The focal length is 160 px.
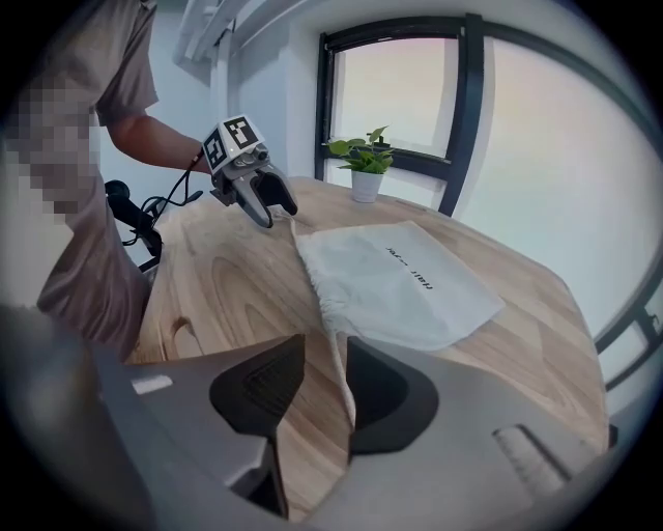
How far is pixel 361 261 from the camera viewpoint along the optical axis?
0.241m

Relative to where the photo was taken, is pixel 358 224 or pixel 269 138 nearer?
pixel 358 224

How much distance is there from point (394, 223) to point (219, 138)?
0.396 m

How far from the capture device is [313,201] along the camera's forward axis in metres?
0.474

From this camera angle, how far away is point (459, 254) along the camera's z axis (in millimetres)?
283

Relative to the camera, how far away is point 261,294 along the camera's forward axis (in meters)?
0.188

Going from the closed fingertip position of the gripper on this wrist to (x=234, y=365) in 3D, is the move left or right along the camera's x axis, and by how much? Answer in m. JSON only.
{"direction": "left", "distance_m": 0.033}

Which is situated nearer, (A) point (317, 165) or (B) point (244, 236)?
(B) point (244, 236)

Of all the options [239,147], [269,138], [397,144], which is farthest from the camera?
[269,138]

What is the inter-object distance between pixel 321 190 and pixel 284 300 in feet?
1.753

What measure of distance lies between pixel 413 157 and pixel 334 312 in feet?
2.972

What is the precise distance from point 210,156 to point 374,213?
15.67 inches

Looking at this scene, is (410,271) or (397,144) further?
(397,144)

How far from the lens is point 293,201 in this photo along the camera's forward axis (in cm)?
29.4

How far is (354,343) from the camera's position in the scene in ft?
0.316

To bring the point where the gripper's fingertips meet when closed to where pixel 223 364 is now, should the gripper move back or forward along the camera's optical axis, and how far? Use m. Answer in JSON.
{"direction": "back", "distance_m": 0.056}

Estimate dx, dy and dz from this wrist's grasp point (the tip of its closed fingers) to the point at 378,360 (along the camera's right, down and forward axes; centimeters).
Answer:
(3.3, -0.1, -3.1)

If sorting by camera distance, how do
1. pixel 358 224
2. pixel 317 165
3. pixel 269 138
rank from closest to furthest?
pixel 358 224
pixel 269 138
pixel 317 165

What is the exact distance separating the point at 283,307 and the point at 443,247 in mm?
335

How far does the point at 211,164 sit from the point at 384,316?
344 mm

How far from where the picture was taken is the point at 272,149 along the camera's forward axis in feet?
2.906

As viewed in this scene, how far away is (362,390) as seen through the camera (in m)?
0.086

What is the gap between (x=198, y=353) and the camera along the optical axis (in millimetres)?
120

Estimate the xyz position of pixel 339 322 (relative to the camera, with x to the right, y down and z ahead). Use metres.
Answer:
(0.009, 0.063, 0.164)

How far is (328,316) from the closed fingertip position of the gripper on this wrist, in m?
0.062

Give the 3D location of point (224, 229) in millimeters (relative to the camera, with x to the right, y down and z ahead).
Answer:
(-244, -78, 316)

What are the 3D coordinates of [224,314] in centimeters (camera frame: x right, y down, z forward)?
(-12.5, 6.0, 15.9)
